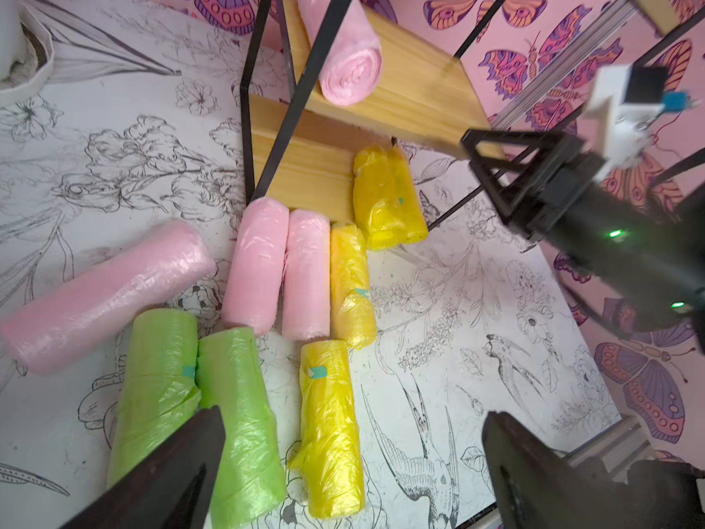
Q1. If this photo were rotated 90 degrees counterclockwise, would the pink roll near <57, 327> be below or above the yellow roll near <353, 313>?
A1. below

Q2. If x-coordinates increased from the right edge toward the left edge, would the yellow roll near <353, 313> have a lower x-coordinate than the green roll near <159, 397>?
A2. yes

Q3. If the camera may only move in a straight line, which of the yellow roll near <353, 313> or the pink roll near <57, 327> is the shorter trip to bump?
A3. the pink roll

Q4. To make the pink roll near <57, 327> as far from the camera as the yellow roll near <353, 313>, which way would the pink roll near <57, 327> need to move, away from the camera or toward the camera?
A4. away from the camera

